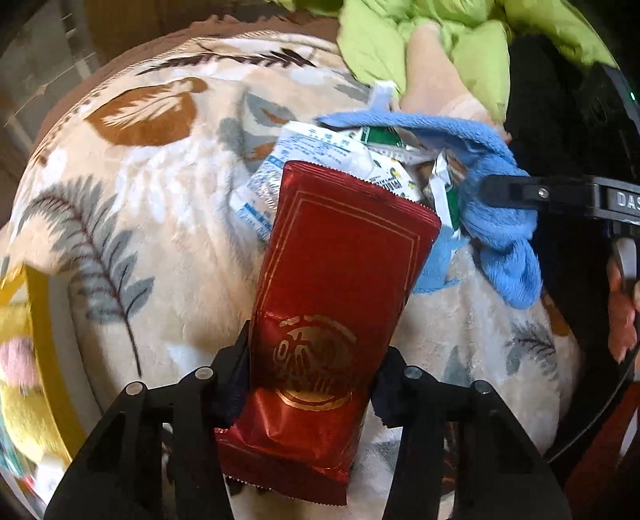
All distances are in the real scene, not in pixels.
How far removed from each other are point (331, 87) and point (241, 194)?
0.179 meters

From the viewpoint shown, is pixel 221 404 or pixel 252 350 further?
pixel 252 350

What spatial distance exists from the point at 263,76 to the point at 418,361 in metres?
0.280

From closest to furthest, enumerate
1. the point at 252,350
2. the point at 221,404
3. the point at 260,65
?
the point at 221,404 → the point at 252,350 → the point at 260,65

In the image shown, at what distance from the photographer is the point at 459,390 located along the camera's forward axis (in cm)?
6.6

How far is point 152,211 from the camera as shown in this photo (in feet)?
0.450

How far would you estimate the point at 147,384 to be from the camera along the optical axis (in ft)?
0.345

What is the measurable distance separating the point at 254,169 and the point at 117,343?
0.143 m

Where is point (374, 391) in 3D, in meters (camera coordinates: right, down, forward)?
(0.026, 0.050, 0.083)

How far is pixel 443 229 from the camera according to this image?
12.9 cm

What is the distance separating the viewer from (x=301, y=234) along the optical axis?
0.283 ft

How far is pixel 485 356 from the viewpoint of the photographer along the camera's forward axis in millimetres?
139

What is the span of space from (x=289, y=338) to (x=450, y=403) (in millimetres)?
62

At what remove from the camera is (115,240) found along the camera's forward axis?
127 mm

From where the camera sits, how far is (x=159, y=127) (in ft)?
0.501

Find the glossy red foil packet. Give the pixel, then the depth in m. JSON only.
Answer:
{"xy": [340, 280], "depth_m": 0.085}

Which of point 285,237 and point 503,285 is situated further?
point 503,285

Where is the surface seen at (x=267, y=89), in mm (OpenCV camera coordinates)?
(-39, -164, 189)

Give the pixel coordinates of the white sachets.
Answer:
(312, 160)
